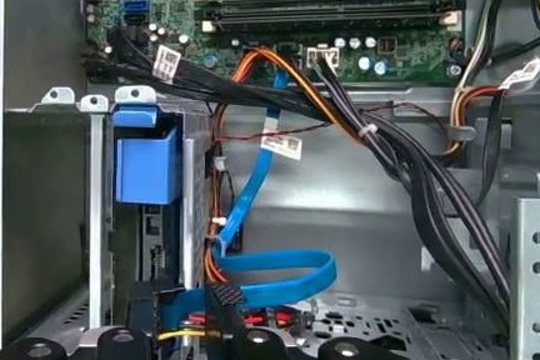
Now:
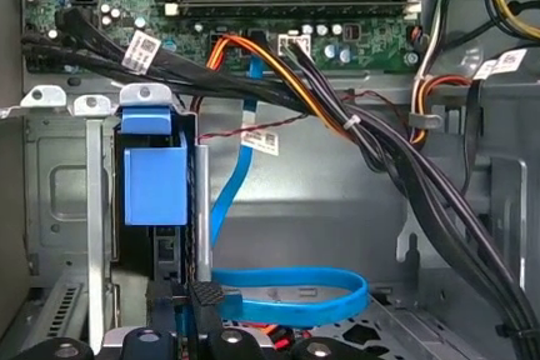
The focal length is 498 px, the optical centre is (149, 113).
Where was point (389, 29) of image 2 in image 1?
[430, 41]
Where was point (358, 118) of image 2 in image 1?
[374, 126]
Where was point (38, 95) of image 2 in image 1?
[54, 94]
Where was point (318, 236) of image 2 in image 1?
[358, 247]
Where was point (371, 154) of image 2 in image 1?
[386, 161]
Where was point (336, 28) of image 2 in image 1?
[370, 41]
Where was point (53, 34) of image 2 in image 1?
[108, 49]
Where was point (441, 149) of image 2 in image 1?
[473, 161]
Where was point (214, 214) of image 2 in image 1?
[235, 211]
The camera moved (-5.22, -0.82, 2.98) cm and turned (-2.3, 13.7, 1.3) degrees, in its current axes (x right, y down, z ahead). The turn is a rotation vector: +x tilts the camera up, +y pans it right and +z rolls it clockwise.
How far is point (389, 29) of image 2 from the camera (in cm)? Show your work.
Match in image 1: (430, 41)
Lens distortion: small
Without the rotation = (430, 41) rotated by (2.3, -13.7, -1.3) degrees = (289, 24)
Disparity in x = 289 − 389 = -100 px
Pixels from centre = 289 − 149 = 140 px
Depth = (focal length × move right − pixels from centre × move ahead) / disparity = (498 × (-5.22) − 140 × 2.98) / (-100) = (-2599.56 − 417.2) / (-100) = -3016.76 / (-100) = 30.2 cm
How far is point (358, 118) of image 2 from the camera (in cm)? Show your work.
Match in image 1: (374, 126)
Lens distortion: small
Without the rotation = (374, 126) rotated by (2.3, -13.7, -1.3) degrees = (242, 102)
Disparity in x = 242 − 358 = -116 px
Pixels from centre = 242 − 149 = 93 px
Depth = (focal length × move right − pixels from centre × move ahead) / disparity = (498 × (-5.22) − 93 × 2.98) / (-116) = (-2599.56 − 277.14) / (-116) = -2876.7 / (-116) = 24.8 cm
